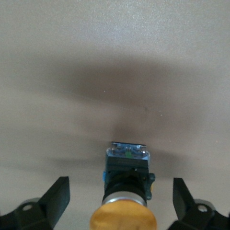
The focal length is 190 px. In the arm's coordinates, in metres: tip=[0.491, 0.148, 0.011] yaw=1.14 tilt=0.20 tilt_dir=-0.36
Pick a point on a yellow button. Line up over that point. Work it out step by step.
Yellow button: pixel (122, 218)
Spot straight below the gripper: (123, 173)
Error right in the picture: about 0.003 m
Error up in the picture: about 0.027 m, ignoring height (the point only appears below the landing spot because of the viewpoint)
Picture right, in the arm's axes = (cos(yaw), sin(yaw)) = (cos(1.14), sin(1.14)) = (0.418, 0.909)
Picture up, in the arm's axes = (-sin(yaw), cos(yaw)) = (-0.909, 0.418)
Move = error right * picture right + error up * picture up = 0.003 * (0.418, 0.909) + 0.027 * (-0.909, 0.418) = (-0.023, 0.014) m
Target = tip + move = (0.491, 0.148) + (-0.023, 0.014) = (0.468, 0.162) m
Distance to move = sqrt((-0.023)^2 + 0.014^2) = 0.027 m
Lined up to begin with (within 0.02 m)? 0.027 >= 0.02, so no
